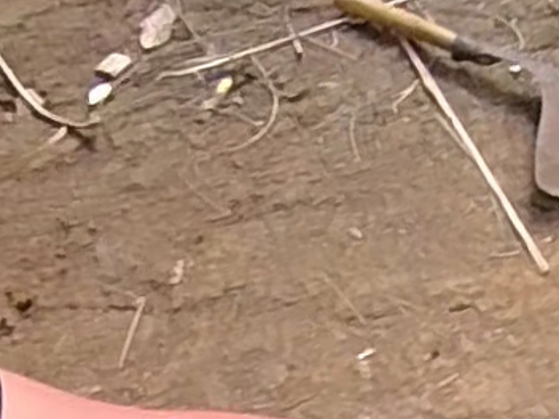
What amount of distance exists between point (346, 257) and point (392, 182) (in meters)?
0.104

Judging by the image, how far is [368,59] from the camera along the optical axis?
3.367ft

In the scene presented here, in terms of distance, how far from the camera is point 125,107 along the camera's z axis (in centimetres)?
100.7

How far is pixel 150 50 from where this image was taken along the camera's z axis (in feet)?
3.476

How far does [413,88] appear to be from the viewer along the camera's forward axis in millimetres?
991

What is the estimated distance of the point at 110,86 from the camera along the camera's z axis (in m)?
1.020

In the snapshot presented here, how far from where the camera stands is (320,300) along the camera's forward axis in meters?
0.821

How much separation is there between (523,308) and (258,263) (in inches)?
9.09

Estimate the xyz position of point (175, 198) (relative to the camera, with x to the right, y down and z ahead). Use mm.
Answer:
(-97, -11, 920)

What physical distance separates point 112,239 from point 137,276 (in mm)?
54

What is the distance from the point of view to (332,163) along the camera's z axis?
0.929m

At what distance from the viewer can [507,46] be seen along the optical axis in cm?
101.6

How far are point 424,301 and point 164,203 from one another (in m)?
0.267

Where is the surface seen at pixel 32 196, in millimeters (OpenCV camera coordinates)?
(-235, -13, 937)

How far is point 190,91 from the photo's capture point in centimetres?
102.0

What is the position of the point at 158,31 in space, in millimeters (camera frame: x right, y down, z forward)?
(-133, -199, 1076)

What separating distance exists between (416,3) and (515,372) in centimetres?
49.5
